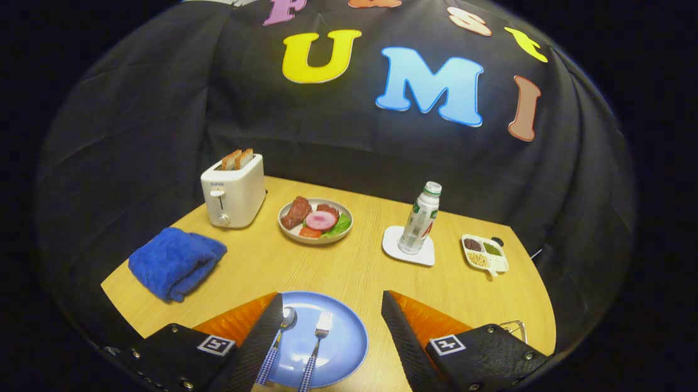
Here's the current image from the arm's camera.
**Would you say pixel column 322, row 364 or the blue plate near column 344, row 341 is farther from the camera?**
the blue plate near column 344, row 341

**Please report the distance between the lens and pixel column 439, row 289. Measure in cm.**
approximately 37.5 cm

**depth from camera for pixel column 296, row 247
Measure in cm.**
approximately 47.5 cm

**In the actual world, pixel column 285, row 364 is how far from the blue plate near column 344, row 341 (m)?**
approximately 0.102 m

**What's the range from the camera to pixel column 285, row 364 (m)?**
approximately 0.186 m

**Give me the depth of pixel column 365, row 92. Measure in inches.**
approximately 24.0 in

